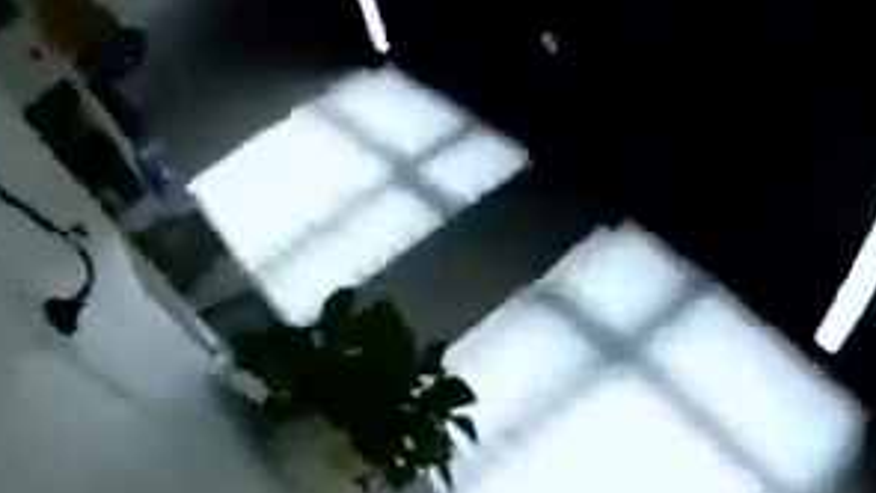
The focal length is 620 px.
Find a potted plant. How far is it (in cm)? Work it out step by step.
Position in the image: (366, 387)
Edges: (317, 447), (404, 319)
Size in pixels = sqrt((404 - 317)^2 + (447 - 319)^2) = 155 px
Actual size: about 26.5 cm
Distance from the camera = focal length * actual size / size in pixels = 620 * 26.5 / 155 = 106.0 cm
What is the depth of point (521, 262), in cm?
325.7
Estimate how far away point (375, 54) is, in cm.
453.1
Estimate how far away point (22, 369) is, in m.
0.333
